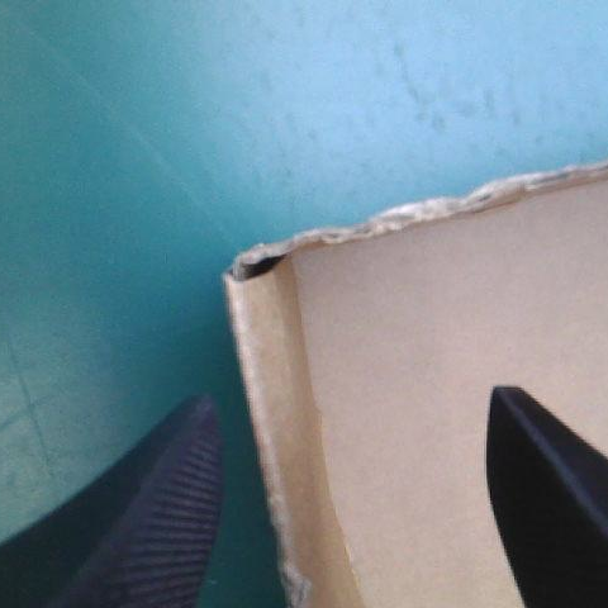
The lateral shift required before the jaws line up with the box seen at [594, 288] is 0.092 metres to the right.
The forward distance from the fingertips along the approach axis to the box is 0.117 metres.
